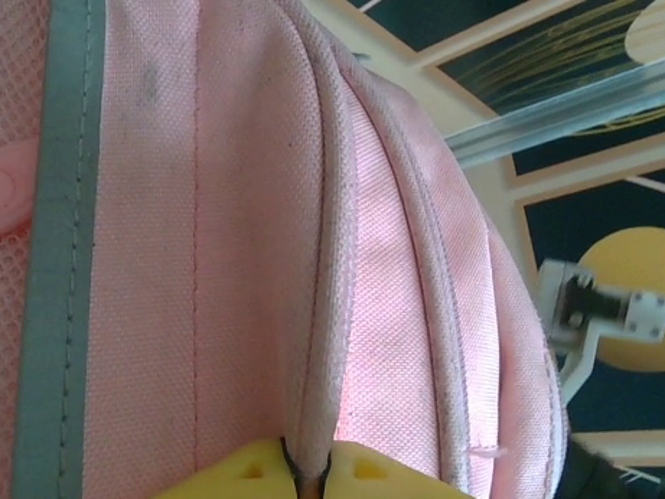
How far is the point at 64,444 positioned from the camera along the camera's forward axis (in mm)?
92

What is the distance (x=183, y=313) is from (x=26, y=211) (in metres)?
0.035

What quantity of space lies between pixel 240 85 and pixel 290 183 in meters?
0.027

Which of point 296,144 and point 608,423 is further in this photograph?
point 608,423

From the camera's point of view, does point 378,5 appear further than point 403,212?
Yes

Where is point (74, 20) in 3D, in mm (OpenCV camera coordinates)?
(-52, -46, 112)

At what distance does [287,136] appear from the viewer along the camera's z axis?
112mm

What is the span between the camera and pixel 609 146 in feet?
2.473

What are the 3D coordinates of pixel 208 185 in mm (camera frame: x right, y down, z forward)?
(-26, -13, 119)

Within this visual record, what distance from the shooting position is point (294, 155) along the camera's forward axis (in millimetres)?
110

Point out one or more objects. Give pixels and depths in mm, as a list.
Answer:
- pale reflective strip (67, 205): 104 mm

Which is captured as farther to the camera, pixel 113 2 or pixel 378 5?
pixel 378 5

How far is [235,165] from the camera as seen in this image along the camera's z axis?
0.391 feet

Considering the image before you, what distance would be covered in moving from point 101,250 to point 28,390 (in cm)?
2.8

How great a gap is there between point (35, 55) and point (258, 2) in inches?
1.86

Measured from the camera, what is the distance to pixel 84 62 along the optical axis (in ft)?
0.366

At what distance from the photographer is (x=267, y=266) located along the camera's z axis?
0.366 ft

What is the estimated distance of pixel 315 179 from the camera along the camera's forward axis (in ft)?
0.354
